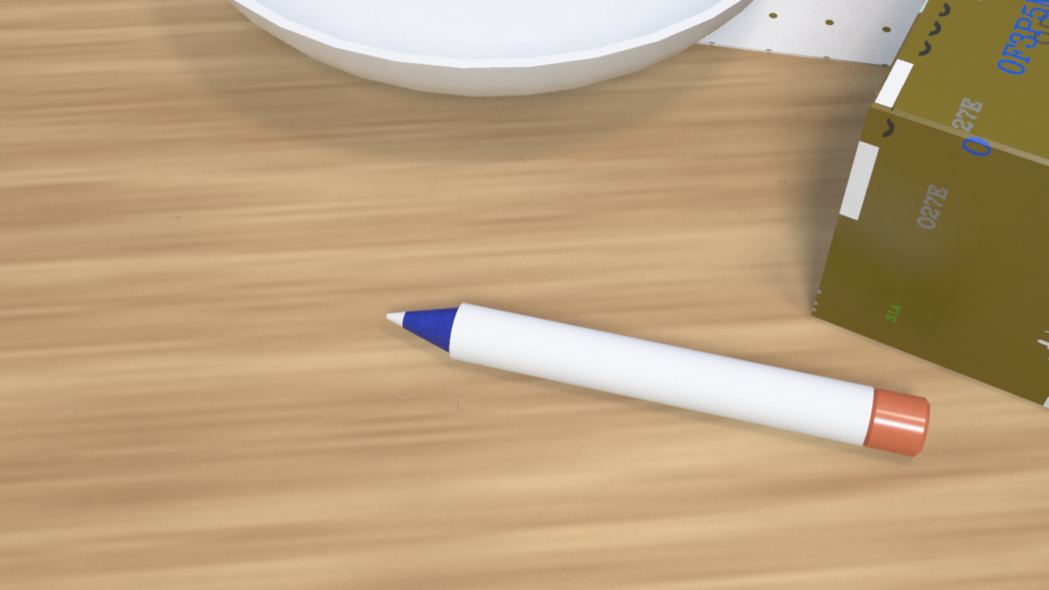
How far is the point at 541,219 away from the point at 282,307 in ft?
0.23

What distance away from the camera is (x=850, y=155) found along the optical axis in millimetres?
349

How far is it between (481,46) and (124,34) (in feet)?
0.35

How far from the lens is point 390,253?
32.8 cm

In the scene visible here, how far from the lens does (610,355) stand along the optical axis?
0.956ft

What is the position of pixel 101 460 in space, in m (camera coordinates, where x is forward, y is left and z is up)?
(0.291, 0.096, -0.037)

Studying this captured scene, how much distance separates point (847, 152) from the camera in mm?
349

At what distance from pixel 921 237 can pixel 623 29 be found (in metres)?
0.13

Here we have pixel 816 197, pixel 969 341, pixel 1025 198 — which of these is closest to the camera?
pixel 1025 198

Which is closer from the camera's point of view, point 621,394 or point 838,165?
point 621,394

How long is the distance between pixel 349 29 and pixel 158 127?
0.06m

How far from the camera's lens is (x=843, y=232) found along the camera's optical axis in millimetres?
287

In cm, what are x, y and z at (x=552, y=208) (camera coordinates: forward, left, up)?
(33.7, -0.7, 2.3)

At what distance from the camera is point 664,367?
289 mm

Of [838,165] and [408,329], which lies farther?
[838,165]

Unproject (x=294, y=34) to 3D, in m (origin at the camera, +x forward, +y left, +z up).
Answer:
(0.316, 0.057, 0.064)

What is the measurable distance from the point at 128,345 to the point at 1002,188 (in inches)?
7.96

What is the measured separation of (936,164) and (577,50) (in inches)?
5.30

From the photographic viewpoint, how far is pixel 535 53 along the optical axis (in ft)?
1.21

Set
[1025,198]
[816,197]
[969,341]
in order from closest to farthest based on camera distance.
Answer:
[1025,198] → [969,341] → [816,197]

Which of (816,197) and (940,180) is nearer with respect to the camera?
(940,180)

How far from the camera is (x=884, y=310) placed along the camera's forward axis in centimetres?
29.9

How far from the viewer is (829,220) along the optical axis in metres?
0.33
